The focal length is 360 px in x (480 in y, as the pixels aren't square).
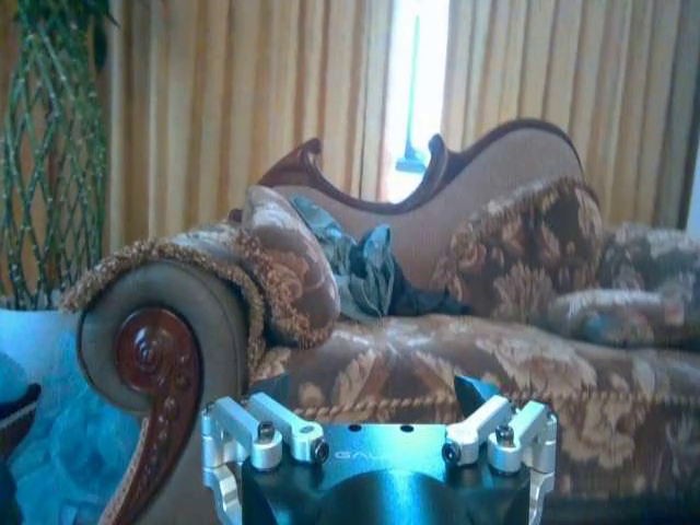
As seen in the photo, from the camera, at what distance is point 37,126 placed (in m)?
1.32

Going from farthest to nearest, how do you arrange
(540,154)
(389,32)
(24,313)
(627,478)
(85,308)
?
(389,32)
(540,154)
(24,313)
(627,478)
(85,308)

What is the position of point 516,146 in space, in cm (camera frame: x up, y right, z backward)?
(43.8, 78.7, -173.4)

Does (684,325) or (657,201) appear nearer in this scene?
(684,325)

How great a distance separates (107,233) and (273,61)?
109.2 centimetres

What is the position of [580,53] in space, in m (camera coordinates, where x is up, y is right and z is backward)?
(1.061, 1.493, -2.355)

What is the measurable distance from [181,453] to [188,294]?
0.24m

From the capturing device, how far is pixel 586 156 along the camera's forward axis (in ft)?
8.16

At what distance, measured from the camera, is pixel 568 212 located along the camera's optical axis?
1483mm

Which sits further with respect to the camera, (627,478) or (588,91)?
(588,91)

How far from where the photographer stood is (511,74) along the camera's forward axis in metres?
2.26

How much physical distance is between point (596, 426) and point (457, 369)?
0.32 meters

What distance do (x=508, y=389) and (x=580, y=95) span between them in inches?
90.92

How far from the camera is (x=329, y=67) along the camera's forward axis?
2026mm

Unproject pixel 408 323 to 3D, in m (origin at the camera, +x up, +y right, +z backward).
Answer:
(-0.136, 0.167, -1.129)

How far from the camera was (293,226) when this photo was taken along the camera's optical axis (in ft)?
3.02

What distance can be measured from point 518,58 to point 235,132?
5.844 ft

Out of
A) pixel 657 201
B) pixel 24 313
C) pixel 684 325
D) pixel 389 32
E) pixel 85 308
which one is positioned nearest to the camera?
pixel 85 308

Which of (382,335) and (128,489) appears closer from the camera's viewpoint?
(128,489)

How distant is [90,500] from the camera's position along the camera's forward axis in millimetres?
867

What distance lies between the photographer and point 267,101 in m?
1.97

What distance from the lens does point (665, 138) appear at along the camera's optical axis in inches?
103.11

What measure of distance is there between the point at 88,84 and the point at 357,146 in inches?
49.28
